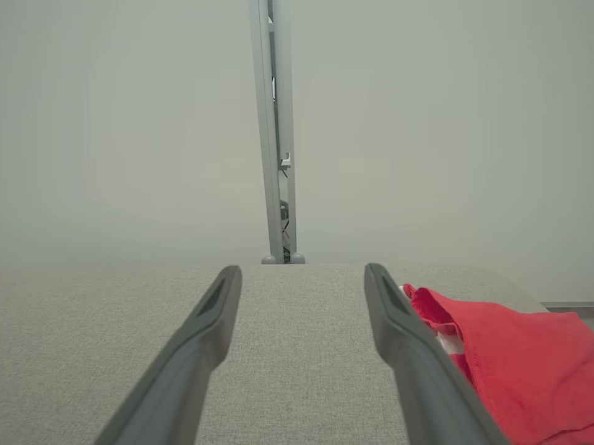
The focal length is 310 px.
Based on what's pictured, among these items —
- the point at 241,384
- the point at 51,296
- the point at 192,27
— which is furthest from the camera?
the point at 192,27

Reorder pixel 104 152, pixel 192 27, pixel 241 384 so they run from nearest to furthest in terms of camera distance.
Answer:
pixel 241 384, pixel 192 27, pixel 104 152

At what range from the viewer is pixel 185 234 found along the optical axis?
2.605ft

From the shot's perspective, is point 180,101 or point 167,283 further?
point 180,101

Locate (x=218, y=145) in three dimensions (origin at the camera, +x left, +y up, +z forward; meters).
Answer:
(0.182, 0.176, 0.716)

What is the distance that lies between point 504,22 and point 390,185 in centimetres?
37.8

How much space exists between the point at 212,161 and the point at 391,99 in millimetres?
423

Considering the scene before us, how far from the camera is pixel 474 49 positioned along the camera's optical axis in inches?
24.72

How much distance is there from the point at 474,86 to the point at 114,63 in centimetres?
75.3

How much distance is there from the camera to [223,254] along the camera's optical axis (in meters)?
0.816

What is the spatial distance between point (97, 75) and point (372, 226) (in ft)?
2.314

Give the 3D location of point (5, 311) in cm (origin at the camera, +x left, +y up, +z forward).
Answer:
(39.3, -11.9, 39.2)

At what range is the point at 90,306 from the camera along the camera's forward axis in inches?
15.55

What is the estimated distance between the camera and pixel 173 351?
0.232 ft

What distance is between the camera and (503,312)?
0.989 feet

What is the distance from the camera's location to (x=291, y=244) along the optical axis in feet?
2.679

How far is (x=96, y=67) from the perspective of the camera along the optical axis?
2.155ft

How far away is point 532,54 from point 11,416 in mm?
964

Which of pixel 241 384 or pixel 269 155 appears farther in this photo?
pixel 269 155

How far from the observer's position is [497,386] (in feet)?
0.769

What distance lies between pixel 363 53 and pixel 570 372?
63.0cm

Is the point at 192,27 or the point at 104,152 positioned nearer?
the point at 192,27

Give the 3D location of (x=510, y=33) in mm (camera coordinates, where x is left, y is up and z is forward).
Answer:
(-422, 375, 613)
